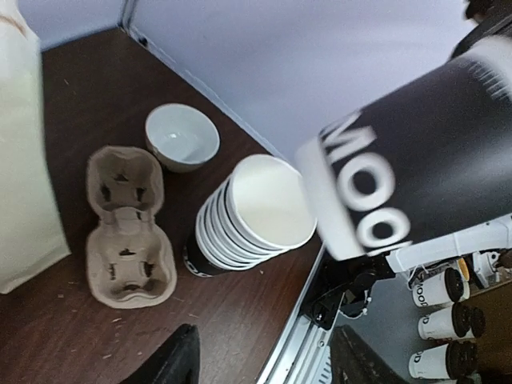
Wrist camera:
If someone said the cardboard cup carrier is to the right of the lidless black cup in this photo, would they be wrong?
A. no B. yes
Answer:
B
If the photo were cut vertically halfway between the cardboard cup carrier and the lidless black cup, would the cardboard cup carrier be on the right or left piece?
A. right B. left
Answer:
B
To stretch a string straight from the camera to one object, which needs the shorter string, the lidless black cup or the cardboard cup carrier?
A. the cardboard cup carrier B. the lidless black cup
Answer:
B
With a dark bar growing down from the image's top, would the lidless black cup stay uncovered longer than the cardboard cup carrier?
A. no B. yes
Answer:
A
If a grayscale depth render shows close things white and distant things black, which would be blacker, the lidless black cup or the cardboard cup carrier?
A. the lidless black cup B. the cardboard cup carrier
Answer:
B
